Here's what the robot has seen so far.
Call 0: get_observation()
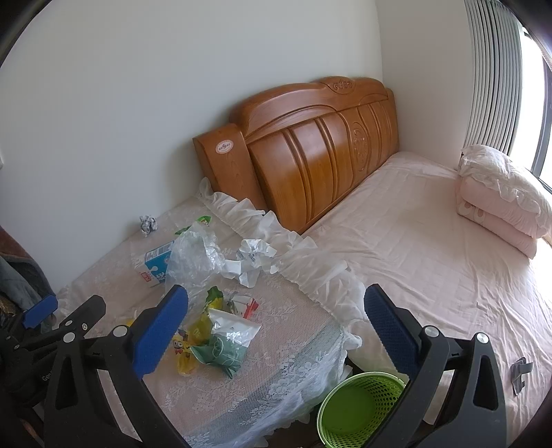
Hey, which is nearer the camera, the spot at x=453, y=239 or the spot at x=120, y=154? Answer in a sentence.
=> Comparing how far the spot at x=453, y=239 and the spot at x=120, y=154 are from the camera, the nearer is the spot at x=120, y=154.
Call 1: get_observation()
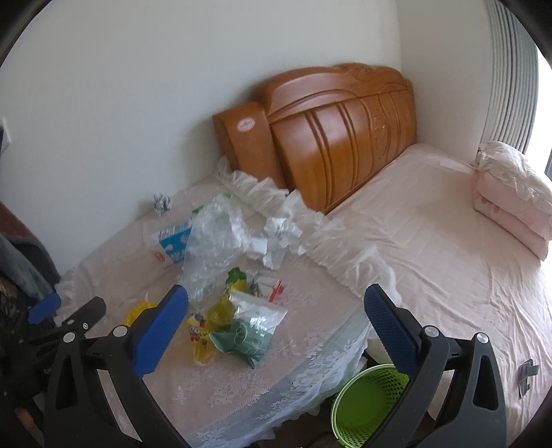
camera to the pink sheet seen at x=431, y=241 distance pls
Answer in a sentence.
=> The pink sheet seen at x=431, y=241 sits 69.8 cm from the camera.
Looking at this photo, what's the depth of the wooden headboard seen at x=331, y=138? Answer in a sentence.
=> Relative to the camera, the wooden headboard seen at x=331, y=138 sits at a depth of 72.9 cm.
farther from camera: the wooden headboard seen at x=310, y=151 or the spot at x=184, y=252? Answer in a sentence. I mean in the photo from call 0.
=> Of the wooden headboard seen at x=310, y=151 and the spot at x=184, y=252, the one farther from the camera is the wooden headboard seen at x=310, y=151.
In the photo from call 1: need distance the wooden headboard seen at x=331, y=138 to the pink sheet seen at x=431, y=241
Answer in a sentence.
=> Measured point to point, the wooden headboard seen at x=331, y=138 and the pink sheet seen at x=431, y=241 are 58.2 cm apart.
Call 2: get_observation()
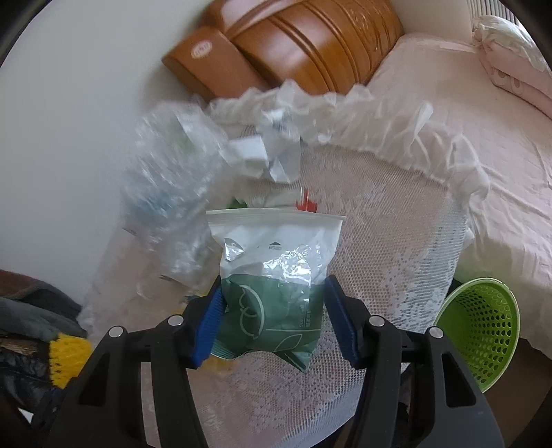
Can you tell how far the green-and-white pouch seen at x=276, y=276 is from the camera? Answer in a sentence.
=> The photo places the green-and-white pouch seen at x=276, y=276 at a depth of 10.2 cm.
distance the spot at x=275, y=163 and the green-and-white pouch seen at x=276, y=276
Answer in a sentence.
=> The actual distance between the spot at x=275, y=163 and the green-and-white pouch seen at x=276, y=276 is close to 15.8 cm.
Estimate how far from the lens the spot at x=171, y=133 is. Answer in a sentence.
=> The spot at x=171, y=133 is at a depth of 14.1 cm.
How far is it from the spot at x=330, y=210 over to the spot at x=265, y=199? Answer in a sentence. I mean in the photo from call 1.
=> The spot at x=330, y=210 and the spot at x=265, y=199 sit about 48.4 cm from each other.
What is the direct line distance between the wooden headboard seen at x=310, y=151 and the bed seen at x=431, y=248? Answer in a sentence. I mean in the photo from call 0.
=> The estimated distance from the bed seen at x=431, y=248 to the wooden headboard seen at x=310, y=151 is 66.1 cm.
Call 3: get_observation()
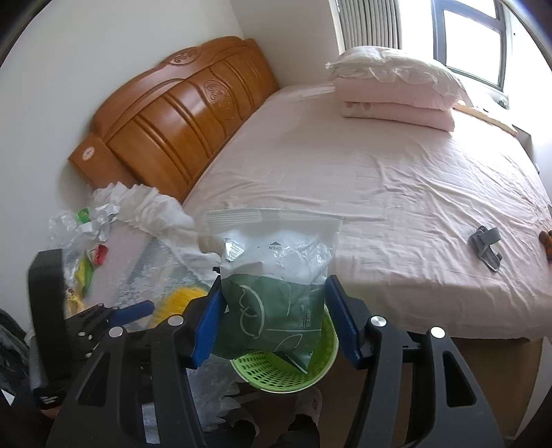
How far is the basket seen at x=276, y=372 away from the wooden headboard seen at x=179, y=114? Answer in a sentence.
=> The real-world distance between the basket seen at x=276, y=372 and the wooden headboard seen at x=179, y=114 is approximately 107.7 cm.
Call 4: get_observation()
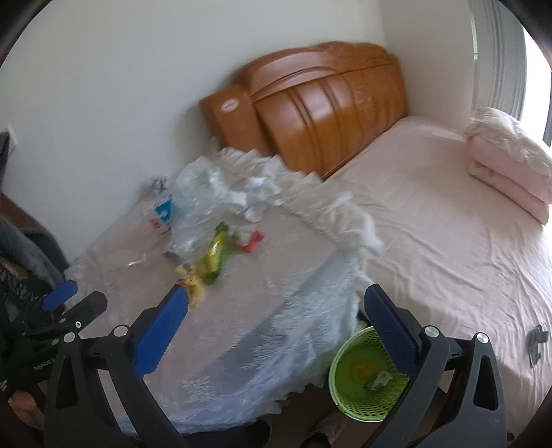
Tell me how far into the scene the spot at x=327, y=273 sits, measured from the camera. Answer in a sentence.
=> The camera's distance to the spot at x=327, y=273 comes out to 31.6 cm.
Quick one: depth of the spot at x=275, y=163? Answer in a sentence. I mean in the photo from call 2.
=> The spot at x=275, y=163 sits 22.8 cm from the camera.
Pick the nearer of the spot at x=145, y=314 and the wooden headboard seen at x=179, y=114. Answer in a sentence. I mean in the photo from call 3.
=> Looking at the spot at x=145, y=314 and the wooden headboard seen at x=179, y=114, the camera sits closer to the spot at x=145, y=314.
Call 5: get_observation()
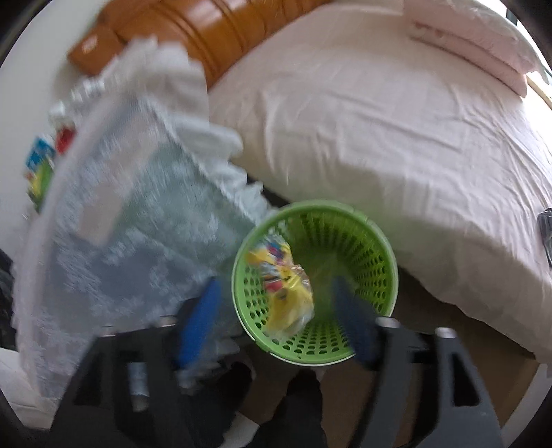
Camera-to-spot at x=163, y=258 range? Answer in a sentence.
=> The photo places the spot at x=163, y=258 at a depth of 27.2 cm.
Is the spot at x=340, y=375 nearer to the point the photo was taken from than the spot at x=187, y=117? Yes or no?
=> No
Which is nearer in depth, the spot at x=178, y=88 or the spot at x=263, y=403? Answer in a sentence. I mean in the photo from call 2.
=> Depth-wise, of the spot at x=178, y=88 and the spot at x=263, y=403, the nearer is the spot at x=263, y=403.
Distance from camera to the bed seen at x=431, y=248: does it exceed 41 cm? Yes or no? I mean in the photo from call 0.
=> Yes
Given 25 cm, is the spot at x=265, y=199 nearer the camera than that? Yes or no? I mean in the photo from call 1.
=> No
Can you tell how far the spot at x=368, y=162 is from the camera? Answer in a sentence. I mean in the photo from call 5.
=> Along the camera's viewing axis, the spot at x=368, y=162 is 37.8 cm out.
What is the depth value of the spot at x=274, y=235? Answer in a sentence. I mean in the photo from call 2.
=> Relative to the camera, the spot at x=274, y=235 sits at a depth of 11.5 cm.
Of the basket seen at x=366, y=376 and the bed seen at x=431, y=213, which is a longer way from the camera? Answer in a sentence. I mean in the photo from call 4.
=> As for the basket seen at x=366, y=376 and the bed seen at x=431, y=213, the farther away is the bed.
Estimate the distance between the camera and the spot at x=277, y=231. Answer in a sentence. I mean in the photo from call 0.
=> The spot at x=277, y=231 appears at a camera distance of 48.4 cm.
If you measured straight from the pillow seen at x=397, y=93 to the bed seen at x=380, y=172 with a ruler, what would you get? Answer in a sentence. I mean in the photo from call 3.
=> The distance separating the pillow seen at x=397, y=93 and the bed seen at x=380, y=172 is roughly 45.8 cm.
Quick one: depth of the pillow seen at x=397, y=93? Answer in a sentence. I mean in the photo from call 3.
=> Seen from the camera, the pillow seen at x=397, y=93 lies at a depth of 72.8 cm.
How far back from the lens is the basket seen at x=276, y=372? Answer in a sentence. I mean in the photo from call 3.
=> The basket seen at x=276, y=372 sits 53.9 cm from the camera.
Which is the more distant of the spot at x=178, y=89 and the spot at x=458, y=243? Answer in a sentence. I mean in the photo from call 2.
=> Of the spot at x=178, y=89 and the spot at x=458, y=243, the more distant from the viewpoint is the spot at x=178, y=89.
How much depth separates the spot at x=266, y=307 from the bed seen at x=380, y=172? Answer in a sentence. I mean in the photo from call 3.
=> Along the optical axis, the bed seen at x=380, y=172 is offset behind the spot at x=266, y=307 by 61.5 cm.
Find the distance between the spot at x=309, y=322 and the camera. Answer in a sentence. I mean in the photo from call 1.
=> Relative to the camera, the spot at x=309, y=322 sits at a depth of 28.9 cm.
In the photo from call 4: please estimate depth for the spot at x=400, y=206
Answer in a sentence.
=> The scene depth at the spot at x=400, y=206 is 73.6 cm.
